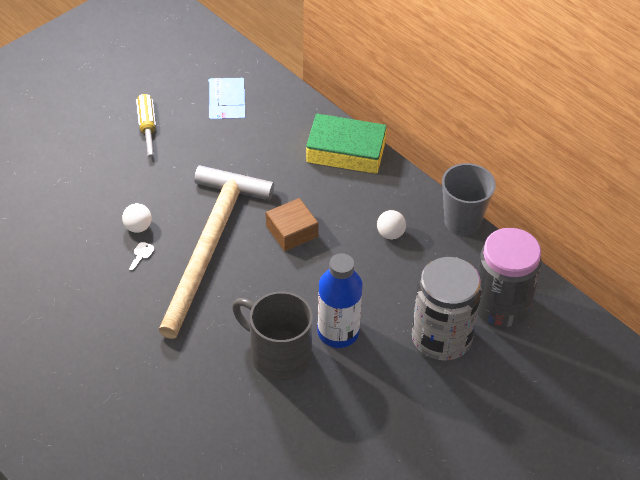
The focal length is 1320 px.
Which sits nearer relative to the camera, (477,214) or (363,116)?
(477,214)

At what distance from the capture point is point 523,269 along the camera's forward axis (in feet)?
5.398

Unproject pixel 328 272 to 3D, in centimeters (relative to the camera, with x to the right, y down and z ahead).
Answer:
(1.0, 4.0, 163.4)

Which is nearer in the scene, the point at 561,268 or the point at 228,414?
the point at 228,414

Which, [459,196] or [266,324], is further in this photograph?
[459,196]

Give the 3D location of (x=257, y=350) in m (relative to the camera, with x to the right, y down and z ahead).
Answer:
(-0.078, 0.138, 1.648)

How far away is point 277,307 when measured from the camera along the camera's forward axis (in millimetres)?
1681

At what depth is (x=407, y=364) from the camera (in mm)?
1695

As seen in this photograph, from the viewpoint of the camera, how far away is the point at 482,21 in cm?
220.6

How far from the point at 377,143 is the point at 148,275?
38.2 cm

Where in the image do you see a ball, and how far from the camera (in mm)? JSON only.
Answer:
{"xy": [391, 224], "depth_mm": 1798}

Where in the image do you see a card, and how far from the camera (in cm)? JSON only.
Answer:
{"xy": [226, 98], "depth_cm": 199.7}

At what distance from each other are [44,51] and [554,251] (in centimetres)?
97.2

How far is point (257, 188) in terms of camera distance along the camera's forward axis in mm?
1852

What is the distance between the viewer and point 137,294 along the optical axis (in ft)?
5.767

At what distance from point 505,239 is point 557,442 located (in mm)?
261

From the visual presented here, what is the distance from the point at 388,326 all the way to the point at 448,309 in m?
0.137

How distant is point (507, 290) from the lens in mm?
1670

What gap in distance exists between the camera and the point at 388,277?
178.5 cm
